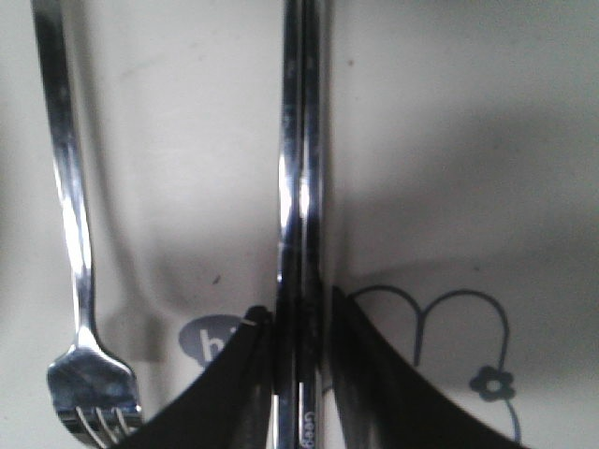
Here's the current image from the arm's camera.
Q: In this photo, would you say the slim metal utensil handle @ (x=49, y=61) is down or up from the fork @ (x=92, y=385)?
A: Up.
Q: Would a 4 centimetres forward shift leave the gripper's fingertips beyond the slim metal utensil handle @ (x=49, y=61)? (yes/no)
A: Yes.
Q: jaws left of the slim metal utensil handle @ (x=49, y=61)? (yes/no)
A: No.
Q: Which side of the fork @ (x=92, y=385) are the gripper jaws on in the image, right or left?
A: Right.
